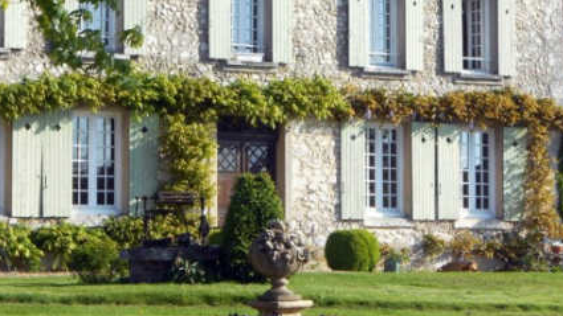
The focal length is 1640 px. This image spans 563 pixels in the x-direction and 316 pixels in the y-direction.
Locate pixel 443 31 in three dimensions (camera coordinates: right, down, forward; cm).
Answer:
(282, -222, 2859)

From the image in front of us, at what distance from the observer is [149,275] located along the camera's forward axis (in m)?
20.0

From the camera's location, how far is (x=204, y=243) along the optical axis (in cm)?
2110

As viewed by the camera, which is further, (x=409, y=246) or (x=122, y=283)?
(x=409, y=246)

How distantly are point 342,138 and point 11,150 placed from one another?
579cm

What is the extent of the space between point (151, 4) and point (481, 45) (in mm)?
6519

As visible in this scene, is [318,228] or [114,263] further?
[318,228]

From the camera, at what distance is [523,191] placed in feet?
95.3

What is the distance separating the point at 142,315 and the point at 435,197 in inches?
500

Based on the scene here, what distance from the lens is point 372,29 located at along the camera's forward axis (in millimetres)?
28279

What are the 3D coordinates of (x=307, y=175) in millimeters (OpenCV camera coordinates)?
(441, 287, 27320)

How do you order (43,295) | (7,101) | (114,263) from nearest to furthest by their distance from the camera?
(43,295) → (114,263) → (7,101)

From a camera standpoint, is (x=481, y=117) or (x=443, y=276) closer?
(x=443, y=276)

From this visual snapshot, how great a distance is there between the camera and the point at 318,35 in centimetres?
2747

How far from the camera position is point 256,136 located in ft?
89.3

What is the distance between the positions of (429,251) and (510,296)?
824 centimetres

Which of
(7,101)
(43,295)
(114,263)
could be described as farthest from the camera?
(7,101)

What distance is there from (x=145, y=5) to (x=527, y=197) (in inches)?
309

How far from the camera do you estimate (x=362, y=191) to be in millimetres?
27651

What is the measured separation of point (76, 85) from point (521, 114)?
8.43m

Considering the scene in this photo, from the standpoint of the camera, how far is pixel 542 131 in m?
29.1

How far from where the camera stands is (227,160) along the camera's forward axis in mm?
26974

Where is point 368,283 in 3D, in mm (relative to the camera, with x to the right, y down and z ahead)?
(1119, 1610, 21011)
